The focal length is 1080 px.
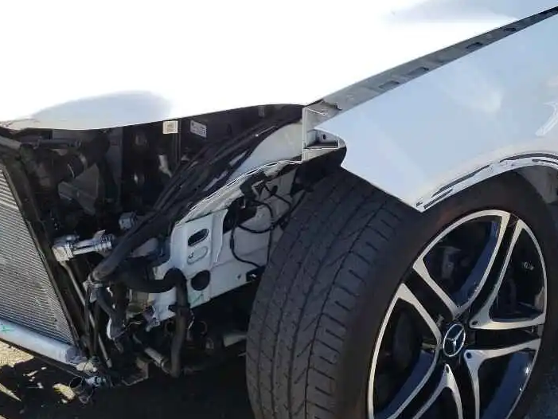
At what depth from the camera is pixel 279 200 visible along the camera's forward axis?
2.80 meters

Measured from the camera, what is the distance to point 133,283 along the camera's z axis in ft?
8.29

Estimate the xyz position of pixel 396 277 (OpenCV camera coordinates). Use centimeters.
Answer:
(26, 15, 242)

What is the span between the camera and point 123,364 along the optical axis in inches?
106

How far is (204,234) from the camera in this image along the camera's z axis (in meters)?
2.62

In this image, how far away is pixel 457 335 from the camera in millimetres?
2733

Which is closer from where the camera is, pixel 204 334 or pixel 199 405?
pixel 204 334

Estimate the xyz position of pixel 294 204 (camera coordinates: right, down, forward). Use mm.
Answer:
(42, -14, 2768)

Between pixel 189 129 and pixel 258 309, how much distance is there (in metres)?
0.53

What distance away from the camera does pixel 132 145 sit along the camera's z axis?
8.92 feet

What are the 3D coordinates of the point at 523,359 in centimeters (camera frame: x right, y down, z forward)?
(67, 41, 295)

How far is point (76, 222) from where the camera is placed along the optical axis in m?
2.65

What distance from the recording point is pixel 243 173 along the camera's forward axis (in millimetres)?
2518

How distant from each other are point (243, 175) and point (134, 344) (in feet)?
1.69

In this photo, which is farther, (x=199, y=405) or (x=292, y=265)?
(x=199, y=405)

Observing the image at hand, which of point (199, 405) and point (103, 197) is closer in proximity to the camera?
point (103, 197)

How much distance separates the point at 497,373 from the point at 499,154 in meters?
0.73

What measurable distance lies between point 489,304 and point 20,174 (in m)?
1.20

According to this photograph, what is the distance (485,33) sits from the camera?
2.57 metres

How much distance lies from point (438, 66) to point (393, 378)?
0.79 metres

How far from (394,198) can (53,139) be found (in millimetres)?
781
